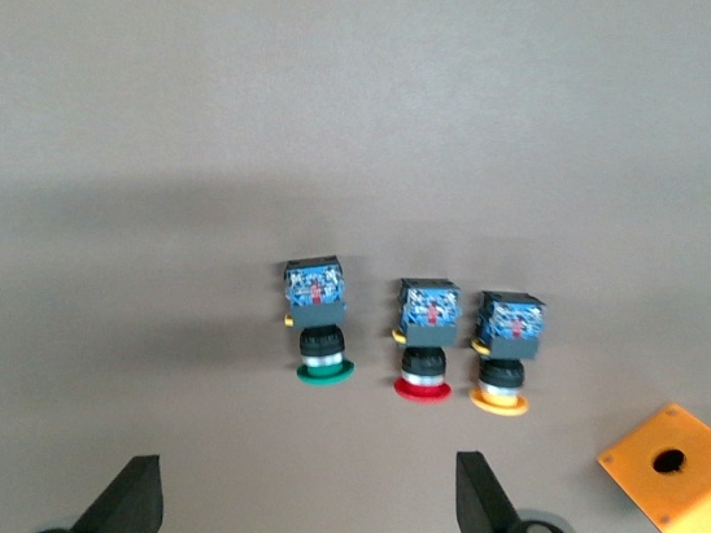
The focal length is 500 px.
The camera depth at the orange plate located at (677, 476) is 32.8 cm.
The yellow-capped button located at (505, 350) sits 31.9 cm from the camera.
In the depth comparison of the surface at (524, 416) and the surface at (596, 3), the closer one is the surface at (596, 3).
The direct distance between the yellow-capped button located at (505, 350) and the orange plate located at (677, 476) works out to 14.4 cm.
